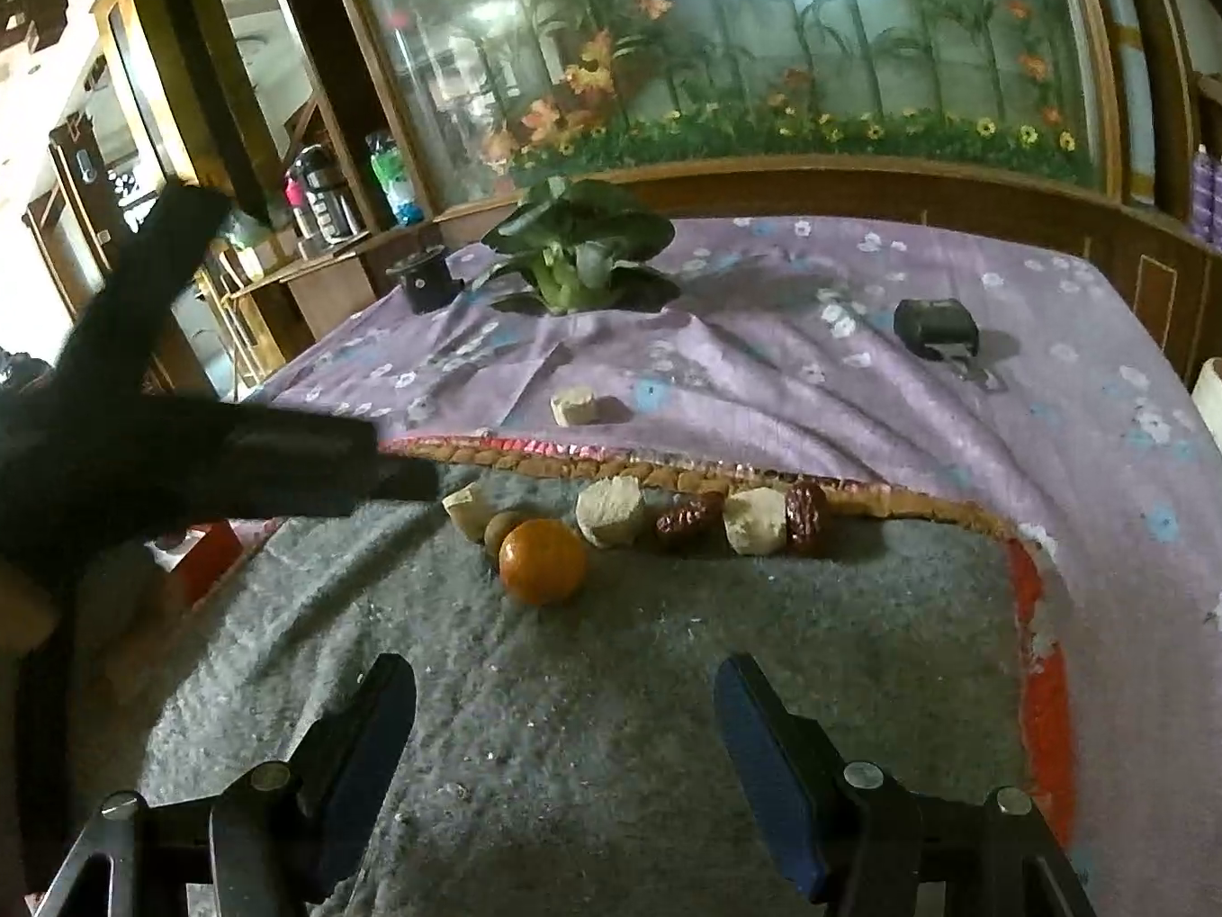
[request] What does the orange measure across?
[reply] approximately 32 mm
